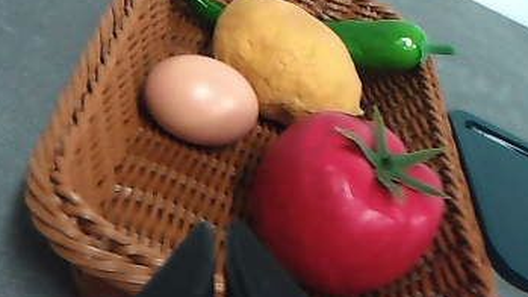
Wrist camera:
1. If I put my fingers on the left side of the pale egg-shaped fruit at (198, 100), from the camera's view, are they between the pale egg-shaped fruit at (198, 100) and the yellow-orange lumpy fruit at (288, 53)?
no
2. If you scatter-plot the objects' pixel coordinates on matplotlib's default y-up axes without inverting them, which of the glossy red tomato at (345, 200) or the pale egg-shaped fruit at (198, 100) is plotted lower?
the pale egg-shaped fruit
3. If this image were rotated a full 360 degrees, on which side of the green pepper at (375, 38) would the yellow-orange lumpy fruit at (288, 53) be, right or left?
left
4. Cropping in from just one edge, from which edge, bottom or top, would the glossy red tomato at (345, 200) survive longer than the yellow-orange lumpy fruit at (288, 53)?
top
